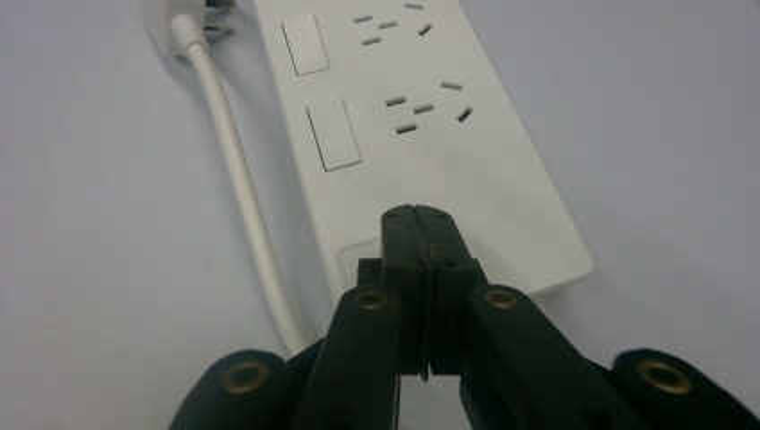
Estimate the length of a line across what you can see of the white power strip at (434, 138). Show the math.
Actual size ≈ 8.4 cm
Edge pixels: (299, 174), (517, 116)
Size in pixels = sqrt((517 - 299)^2 + (174 - 116)^2) = 226 px
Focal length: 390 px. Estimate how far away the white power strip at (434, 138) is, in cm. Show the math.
Distance from the camera = focal length * actual size / size in pixels = 390 * 8.4 / 226 = 14.5 cm
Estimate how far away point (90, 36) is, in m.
0.20
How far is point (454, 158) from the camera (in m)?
0.14
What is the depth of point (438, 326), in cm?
7.7
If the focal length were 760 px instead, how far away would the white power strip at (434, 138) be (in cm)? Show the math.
Distance from the camera = focal length * actual size / size in pixels = 760 * 8.4 / 226 = 28.2 cm
